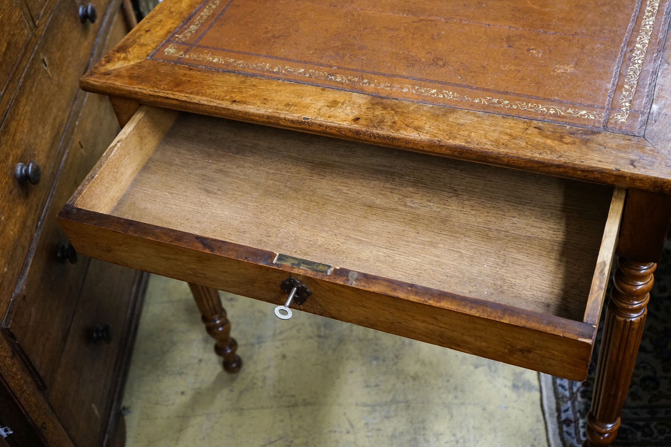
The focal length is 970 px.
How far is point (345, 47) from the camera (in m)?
1.269
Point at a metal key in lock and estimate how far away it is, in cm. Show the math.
Position in the image: (293, 296)
Edges: (281, 318), (299, 281)
Span in pixels = sqrt((299 - 281)^2 + (318 - 281)^2) = 41 px
Real span ≈ 4.8 cm
Depth = focal length * real span / span in pixels = 970 * 4.8 / 41 = 113.6 cm
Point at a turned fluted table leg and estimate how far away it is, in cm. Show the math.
Position in the image: (217, 325)
Edges: (199, 284), (236, 372)
Span in pixels = sqrt((236 - 199)^2 + (372 - 284)^2) = 95 px
Real span ≈ 15.6 cm
Depth = focal length * real span / span in pixels = 970 * 15.6 / 95 = 159.3 cm
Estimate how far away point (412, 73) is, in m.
1.214
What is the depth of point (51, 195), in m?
1.368
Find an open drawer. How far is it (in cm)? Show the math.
Position in the image: (357, 234)
Edges: (83, 182), (606, 283)
Span in pixels = sqrt((606 - 83)^2 + (283 - 182)^2) = 533 px
Real span ≈ 65.1 cm
Depth = focal length * real span / span in pixels = 970 * 65.1 / 533 = 118.5 cm
